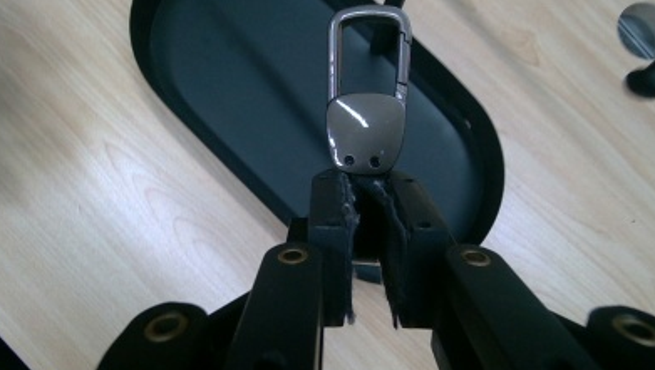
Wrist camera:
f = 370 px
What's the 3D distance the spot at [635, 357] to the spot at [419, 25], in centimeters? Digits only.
28.1
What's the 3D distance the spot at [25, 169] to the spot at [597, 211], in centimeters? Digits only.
42.7
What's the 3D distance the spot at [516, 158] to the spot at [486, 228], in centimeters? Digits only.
7.2
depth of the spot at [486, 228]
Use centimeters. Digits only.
24.4
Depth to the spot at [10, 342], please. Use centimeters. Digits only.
25.1
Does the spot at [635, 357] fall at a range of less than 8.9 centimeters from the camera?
Yes.
